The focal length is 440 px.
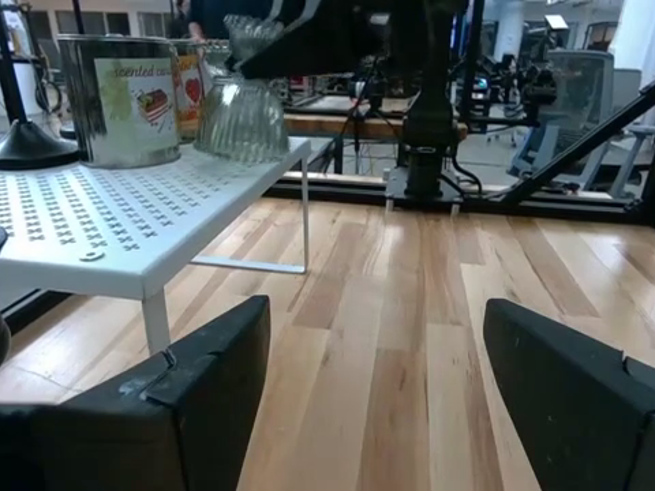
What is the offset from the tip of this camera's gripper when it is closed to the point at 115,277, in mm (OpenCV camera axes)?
(-105, -6, 83)

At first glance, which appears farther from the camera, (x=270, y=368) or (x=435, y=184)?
(x=435, y=184)

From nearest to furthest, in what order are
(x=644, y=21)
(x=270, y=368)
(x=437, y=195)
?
(x=270, y=368) → (x=437, y=195) → (x=644, y=21)

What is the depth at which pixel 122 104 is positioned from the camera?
13.23 inches

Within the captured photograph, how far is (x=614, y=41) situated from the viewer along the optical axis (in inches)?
113.50

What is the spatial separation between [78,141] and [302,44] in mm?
206

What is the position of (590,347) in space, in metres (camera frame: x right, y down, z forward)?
(0.047, 0.018, 0.076)

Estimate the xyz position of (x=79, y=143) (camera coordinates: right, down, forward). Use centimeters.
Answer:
(-20.2, -8.3, 36.5)

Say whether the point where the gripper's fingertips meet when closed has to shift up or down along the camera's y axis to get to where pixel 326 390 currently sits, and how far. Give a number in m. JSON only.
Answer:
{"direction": "down", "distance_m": 0.090}

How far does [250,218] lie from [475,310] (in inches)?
14.37

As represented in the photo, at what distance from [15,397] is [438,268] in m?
0.425

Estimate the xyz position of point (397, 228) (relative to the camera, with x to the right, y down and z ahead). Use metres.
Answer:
(0.104, -0.025, 0.652)

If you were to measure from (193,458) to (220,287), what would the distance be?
42.0cm

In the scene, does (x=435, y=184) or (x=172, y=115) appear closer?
(x=172, y=115)

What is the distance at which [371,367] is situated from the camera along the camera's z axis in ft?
1.181

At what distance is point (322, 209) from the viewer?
723mm

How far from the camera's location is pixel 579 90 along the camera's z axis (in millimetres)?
2108

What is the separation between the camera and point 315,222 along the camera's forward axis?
66.1cm

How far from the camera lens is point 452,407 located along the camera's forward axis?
1.055ft

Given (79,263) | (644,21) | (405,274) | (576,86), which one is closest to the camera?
(79,263)

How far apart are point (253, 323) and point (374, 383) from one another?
0.899ft

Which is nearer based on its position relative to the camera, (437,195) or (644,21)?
(437,195)

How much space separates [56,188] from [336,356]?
0.242m

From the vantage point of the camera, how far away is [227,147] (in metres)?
0.334

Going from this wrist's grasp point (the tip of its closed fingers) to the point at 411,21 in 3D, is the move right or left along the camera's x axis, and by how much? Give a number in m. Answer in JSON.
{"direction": "right", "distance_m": 0.035}

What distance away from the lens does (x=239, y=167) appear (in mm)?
347

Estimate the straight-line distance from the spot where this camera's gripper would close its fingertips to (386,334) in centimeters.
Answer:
30.4
